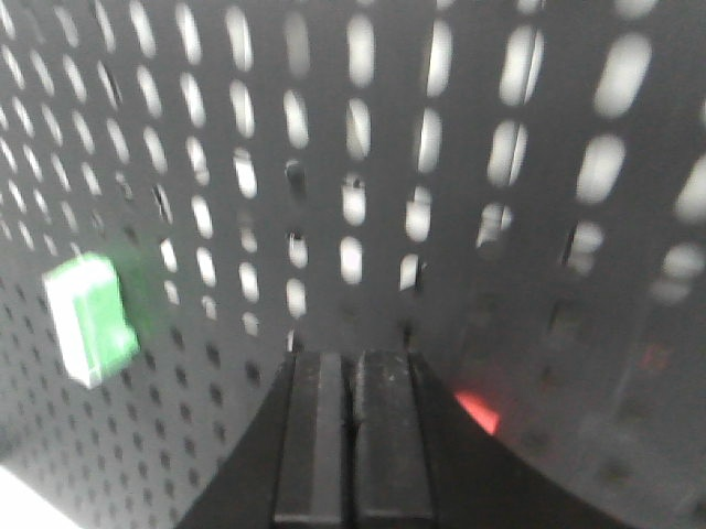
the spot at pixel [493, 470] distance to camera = 6.9 cm
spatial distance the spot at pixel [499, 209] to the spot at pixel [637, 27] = 4.2 cm
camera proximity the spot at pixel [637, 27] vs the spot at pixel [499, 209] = the spot at pixel [637, 27]
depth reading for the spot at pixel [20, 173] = 19.7 cm
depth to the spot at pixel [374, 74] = 12.1 cm
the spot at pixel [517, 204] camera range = 11.7 cm
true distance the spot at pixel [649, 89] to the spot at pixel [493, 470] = 7.3 cm
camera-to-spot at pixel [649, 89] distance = 9.9 cm
